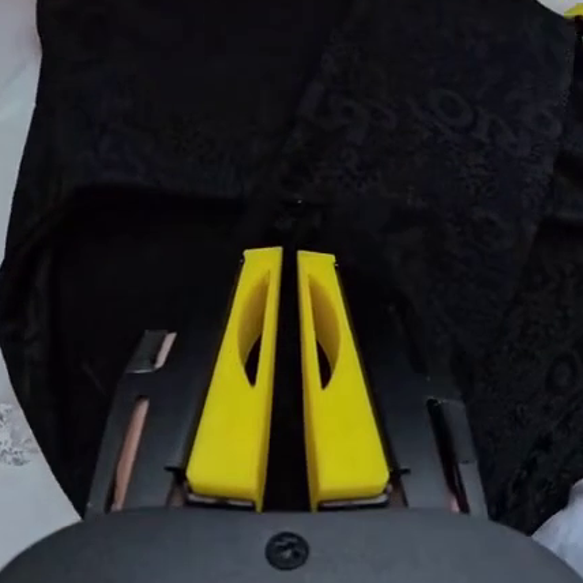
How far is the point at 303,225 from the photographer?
7.92 inches

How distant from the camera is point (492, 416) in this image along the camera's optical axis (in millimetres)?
227

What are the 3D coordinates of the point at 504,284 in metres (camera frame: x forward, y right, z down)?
(0.232, 0.142, -0.003)

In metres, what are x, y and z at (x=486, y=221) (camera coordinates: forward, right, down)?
(0.227, 0.127, -0.044)

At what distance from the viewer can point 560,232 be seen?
0.809 ft

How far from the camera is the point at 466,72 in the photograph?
0.234 metres

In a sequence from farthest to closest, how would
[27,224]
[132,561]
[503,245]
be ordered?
[503,245] > [27,224] > [132,561]

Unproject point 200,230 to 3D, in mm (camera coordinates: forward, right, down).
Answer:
(194, -47, -31)

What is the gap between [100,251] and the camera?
181 millimetres

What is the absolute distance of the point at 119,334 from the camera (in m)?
0.183

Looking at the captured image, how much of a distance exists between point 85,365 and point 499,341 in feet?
0.814

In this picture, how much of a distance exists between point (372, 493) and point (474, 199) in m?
0.214

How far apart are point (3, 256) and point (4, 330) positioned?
0.140ft

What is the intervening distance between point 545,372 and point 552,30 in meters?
0.314

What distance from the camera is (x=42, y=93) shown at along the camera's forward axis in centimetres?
17.3

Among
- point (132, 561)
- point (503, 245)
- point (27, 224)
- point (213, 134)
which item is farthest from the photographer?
point (503, 245)

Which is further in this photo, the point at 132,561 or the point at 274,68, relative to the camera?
the point at 274,68

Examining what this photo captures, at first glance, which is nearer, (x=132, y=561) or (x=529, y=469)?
(x=132, y=561)

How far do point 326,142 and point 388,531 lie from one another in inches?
7.74

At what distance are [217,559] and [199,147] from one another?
0.186 meters

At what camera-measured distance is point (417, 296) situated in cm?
21.7

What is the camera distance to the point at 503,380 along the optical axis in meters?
0.231

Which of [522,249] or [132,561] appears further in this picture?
[522,249]
